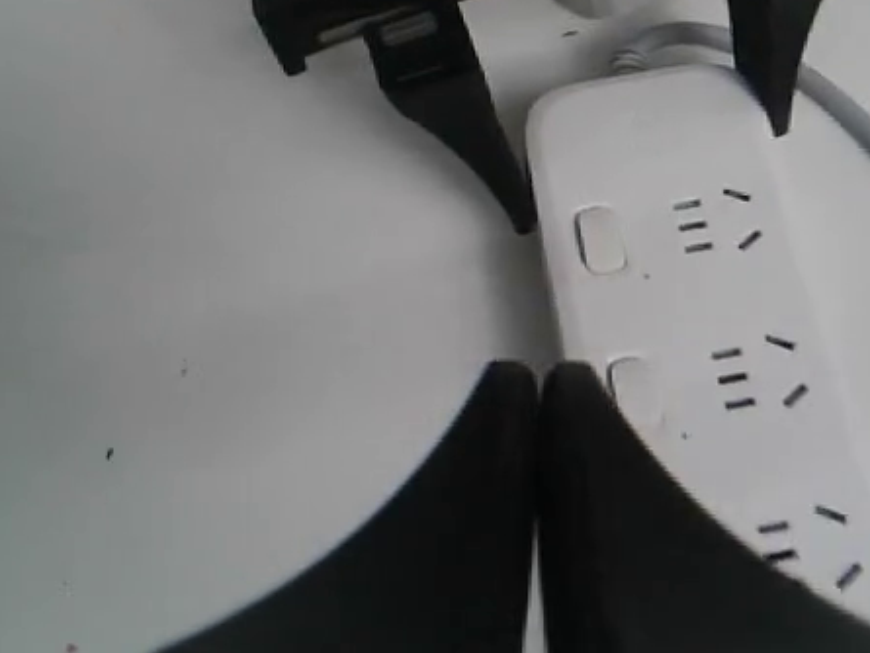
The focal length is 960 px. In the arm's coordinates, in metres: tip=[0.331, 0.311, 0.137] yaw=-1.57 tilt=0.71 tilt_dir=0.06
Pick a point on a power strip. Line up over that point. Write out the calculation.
Power strip: pixel (681, 300)
Where the gripper would land: (546, 525)
Error right in the image: about 0.035 m
Error up in the image: about 0.055 m
Image right, in the arm's axes = (cos(yaw), sin(yaw)) = (cos(-1.57), sin(-1.57)) = (0.001, -1.000)
Image up, in the arm's axes = (-sin(yaw), cos(yaw)) = (1.000, 0.001)
Move = error right * image right + error up * image up = 0.035 * (0.001, -1.000) + 0.055 * (1.000, 0.001) = (0.055, -0.035) m
Goal = tip + move = (0.331, 0.311) + (0.055, -0.035) = (0.386, 0.276) m
Distance to move = sqrt(0.055^2 + (-0.035)^2) = 0.065 m
Lined up before moving (within 0.02 m)? 0.065 >= 0.02, so no
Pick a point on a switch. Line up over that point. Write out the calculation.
Switch: pixel (599, 237)
Where the gripper would land: (546, 525)
Error right in the image: about 0.014 m
Error up in the image: about 0.072 m
Image right, in the arm's axes = (cos(yaw), sin(yaw)) = (cos(-1.57), sin(-1.57)) = (0.001, -1.000)
Image up, in the arm's axes = (-sin(yaw), cos(yaw)) = (1.000, 0.001)
Move = error right * image right + error up * image up = 0.014 * (0.001, -1.000) + 0.072 * (1.000, 0.001) = (0.072, -0.014) m
Goal = tip + move = (0.331, 0.311) + (0.072, -0.014) = (0.403, 0.297) m
Distance to move = sqrt(0.072^2 + (-0.014)^2) = 0.073 m
Lined up before moving (within 0.02 m)? 0.073 >= 0.02, so no
